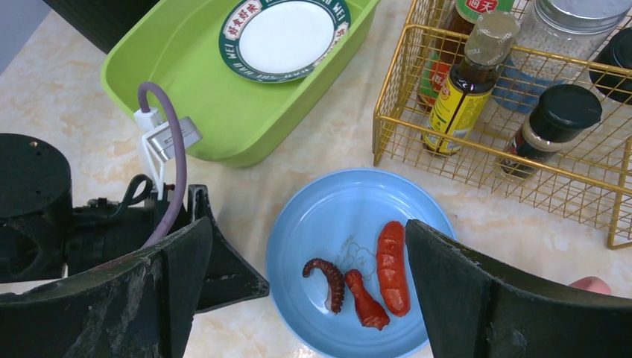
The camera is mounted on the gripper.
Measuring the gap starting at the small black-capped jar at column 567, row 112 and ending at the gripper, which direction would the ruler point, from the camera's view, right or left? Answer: left
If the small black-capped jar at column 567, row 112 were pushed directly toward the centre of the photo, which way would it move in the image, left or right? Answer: left
